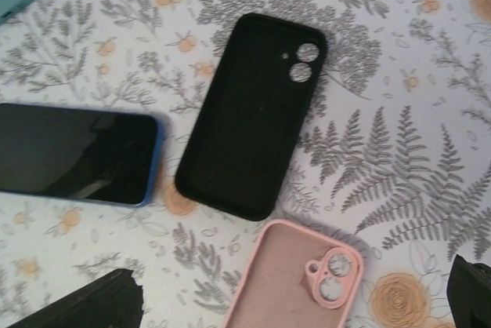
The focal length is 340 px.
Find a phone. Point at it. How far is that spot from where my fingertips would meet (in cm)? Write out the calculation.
Where the fingertips would meet: at (301, 286), depth ≈ 9.5 cm
Phone: at (61, 152), depth ≈ 25.8 cm
Forward = object depth - fingertip depth = 25.8 - 9.5 = 16.3 cm
Right of the fingertips ≈ -18.2 cm
Down from the fingertips ≈ -4.5 cm
Straight-line distance = √(forward² + right² + down²) = √(16.3² + (-18.2)² + (-4.5)²) = 24.8 cm
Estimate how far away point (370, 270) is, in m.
0.235
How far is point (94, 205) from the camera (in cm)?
25.7
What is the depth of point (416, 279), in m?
0.232
